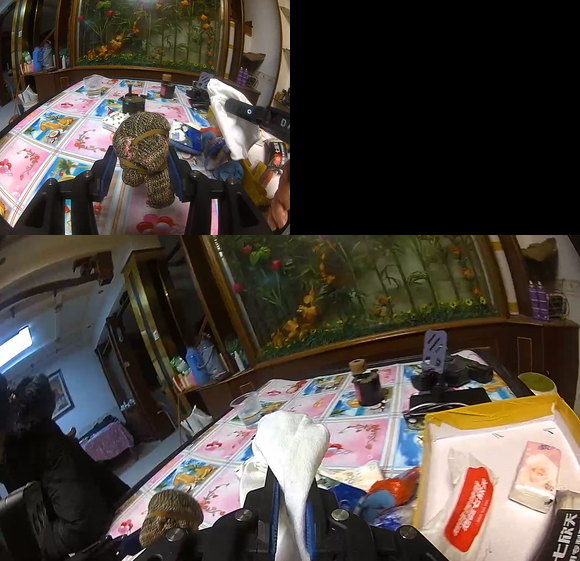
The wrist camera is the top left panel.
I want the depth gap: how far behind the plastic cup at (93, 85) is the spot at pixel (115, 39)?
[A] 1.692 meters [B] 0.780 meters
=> B
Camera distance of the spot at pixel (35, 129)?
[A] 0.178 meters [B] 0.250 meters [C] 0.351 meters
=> B
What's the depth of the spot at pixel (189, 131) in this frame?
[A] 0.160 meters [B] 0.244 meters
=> B
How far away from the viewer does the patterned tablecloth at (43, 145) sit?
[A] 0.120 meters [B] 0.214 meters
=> B
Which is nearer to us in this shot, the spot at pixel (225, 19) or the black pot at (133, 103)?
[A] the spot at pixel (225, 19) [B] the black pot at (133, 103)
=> B
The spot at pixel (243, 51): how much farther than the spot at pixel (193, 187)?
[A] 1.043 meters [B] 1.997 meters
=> A
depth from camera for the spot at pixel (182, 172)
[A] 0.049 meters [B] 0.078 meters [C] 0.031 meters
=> B
